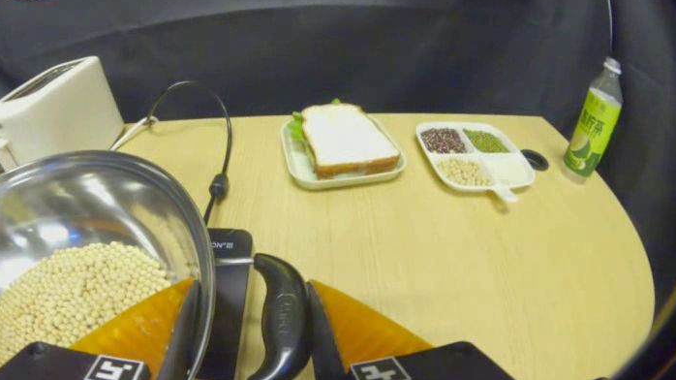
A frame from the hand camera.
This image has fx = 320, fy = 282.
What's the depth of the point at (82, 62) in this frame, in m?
~0.304 m

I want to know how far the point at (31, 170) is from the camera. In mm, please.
~163 mm

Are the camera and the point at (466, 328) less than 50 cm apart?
Yes

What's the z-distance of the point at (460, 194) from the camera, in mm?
~375 mm

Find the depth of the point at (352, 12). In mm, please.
~501 mm

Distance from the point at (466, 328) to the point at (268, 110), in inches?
~21.9 in

